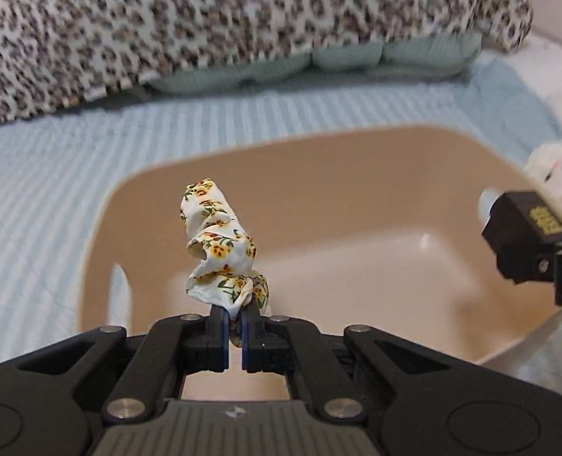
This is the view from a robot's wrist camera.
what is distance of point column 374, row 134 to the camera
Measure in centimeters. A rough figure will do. 29 cm.
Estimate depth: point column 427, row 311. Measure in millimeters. 290 mm.
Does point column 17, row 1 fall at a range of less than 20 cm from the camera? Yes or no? No.
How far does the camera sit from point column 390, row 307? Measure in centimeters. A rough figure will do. 29 cm.
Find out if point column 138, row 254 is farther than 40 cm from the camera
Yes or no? No.
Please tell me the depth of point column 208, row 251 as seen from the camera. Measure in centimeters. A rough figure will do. 13 cm.
